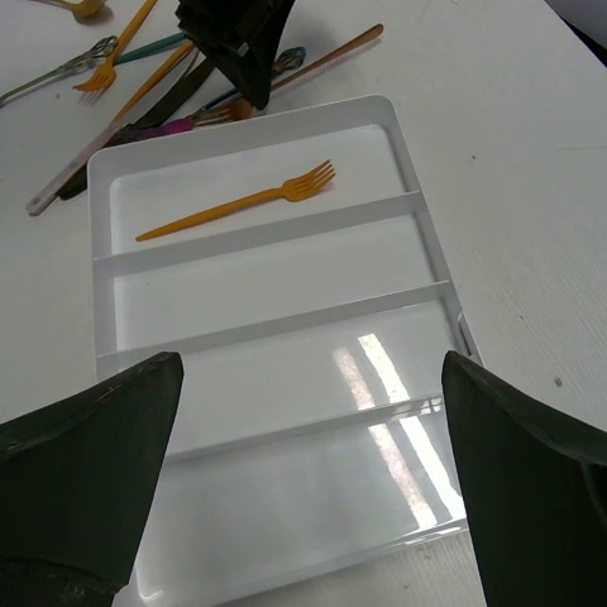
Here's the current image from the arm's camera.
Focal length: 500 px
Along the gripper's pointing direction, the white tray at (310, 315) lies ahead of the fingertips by 16 centimeters.
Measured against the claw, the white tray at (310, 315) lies left.
